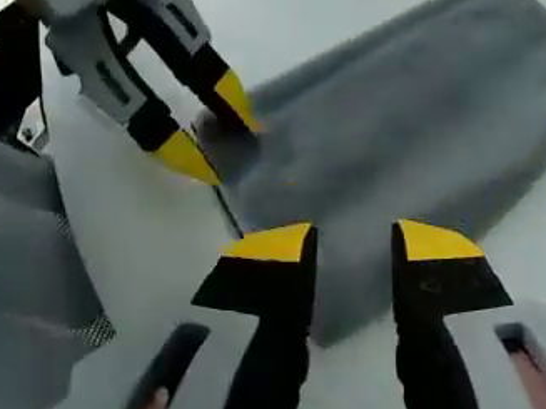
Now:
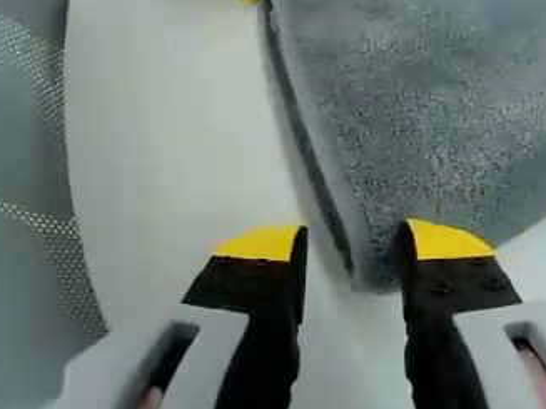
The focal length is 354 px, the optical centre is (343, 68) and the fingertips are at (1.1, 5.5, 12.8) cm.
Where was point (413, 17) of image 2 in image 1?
[322, 151]
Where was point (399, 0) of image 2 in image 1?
[310, 139]
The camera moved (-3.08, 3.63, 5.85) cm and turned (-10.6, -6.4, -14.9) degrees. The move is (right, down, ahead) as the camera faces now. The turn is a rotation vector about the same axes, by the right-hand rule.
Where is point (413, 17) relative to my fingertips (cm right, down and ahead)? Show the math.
In image 1: (322, 151)
Lens distortion: small
With the camera's turn undone = (322, 151) rotated by (10.6, 6.4, 14.9) degrees = (350, 82)
Shift in y = 82 - 17 = 65 px
Pixels from centre = 82 - 68 = 14 px
Depth = (focal length * move down - pixels from centre * move ahead) / shift = (354 * 3.63 - 14 * 5.85) / 65 = (1285.02 - 81.9) / 65 = 1203.12 / 65 = 18.5 cm
Right of the camera = (x - centre x) * depth / focal length = (413 - 343) * 18.5 / 354 = 3.7 cm
Down from the camera = (y - centre y) * depth / focal length = (17 - 68) * 18.5 / 354 = -2.7 cm
Offset = (right, down, depth) - fingertips = (3.7, -2.7, 18.5) - (1.1, 5.5, 12.8) = (2.6, -8.2, 5.7) cm
Is that point where the fingertips would close? no
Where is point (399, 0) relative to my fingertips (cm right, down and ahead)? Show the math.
In image 1: (310, 139)
Lens distortion: small
With the camera's turn undone = (310, 139) rotated by (10.6, 6.4, 14.9) degrees = (341, 68)
Shift in y = 68 - 0 = 68 px
Pixels from centre = 68 - 68 = 0 px
Depth = (focal length * move down - pixels from centre * move ahead) / shift = (354 * 3.63 - 0 * 5.85) / 68 = (1285.02 - 0) / 68 = 1285.02 / 68 = 18.9 cm
Right of the camera = (x - centre x) * depth / focal length = (399 - 343) * 18.9 / 354 = 3.0 cm
Down from the camera = (y - centre y) * depth / focal length = (0 - 68) * 18.9 / 354 = -3.6 cm
Offset = (right, down, depth) - fingertips = (3.0, -3.6, 18.9) - (1.1, 5.5, 12.8) = (1.9, -9.1, 6.1) cm
Is that point where the fingertips would close? no
